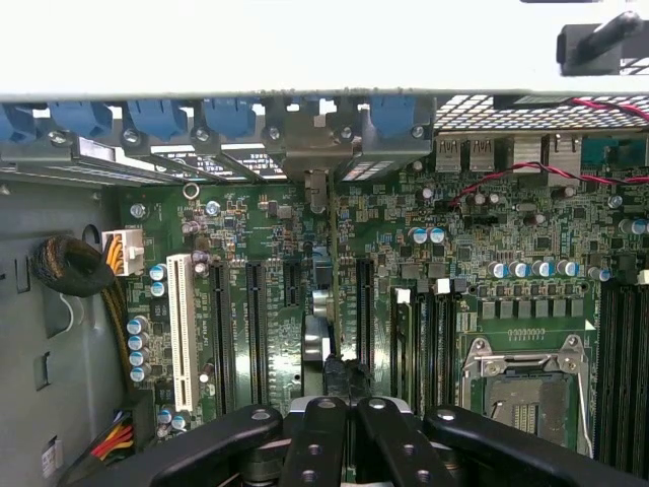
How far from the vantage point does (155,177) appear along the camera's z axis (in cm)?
18.3

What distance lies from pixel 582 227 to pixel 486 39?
7.82 inches

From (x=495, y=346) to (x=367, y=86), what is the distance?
0.667 ft

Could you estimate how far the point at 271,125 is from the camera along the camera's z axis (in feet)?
0.37

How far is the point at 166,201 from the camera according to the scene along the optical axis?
0.725 ft

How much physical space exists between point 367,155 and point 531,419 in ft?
0.68

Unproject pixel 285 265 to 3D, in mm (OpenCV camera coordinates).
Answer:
(-21, 10, 224)

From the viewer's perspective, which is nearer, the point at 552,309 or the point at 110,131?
the point at 110,131

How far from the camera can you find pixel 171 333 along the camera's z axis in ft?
0.71

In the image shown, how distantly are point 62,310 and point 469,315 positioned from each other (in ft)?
0.69

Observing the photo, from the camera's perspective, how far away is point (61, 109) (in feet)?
0.32

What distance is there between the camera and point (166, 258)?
0.21 m

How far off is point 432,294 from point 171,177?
0.15 meters

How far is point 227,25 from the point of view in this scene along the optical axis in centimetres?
7.1

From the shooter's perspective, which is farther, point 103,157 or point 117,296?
point 117,296

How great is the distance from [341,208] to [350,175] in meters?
0.05

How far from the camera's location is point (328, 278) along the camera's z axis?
0.16 meters

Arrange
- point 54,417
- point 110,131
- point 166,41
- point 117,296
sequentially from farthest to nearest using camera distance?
point 117,296 → point 54,417 → point 110,131 → point 166,41

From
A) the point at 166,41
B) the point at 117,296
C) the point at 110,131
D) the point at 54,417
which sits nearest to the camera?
the point at 166,41

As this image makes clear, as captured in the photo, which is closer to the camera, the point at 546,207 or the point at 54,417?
the point at 54,417

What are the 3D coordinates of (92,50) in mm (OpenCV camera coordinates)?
(-42, -36, 71)

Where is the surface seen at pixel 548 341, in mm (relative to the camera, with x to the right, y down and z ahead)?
(132, 55, 233)

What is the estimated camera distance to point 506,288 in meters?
0.23
